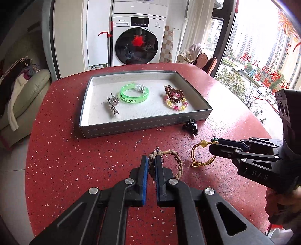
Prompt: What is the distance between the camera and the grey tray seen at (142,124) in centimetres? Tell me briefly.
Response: Around 21.6 cm.

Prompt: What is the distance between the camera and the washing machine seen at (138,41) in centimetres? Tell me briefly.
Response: Around 99.8 cm.

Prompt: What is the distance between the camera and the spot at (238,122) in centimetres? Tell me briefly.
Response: Around 29.7 cm.

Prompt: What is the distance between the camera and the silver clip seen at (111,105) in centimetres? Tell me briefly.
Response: Around 24.4 cm.

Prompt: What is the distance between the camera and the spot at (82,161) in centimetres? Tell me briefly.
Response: Around 17.0 cm.

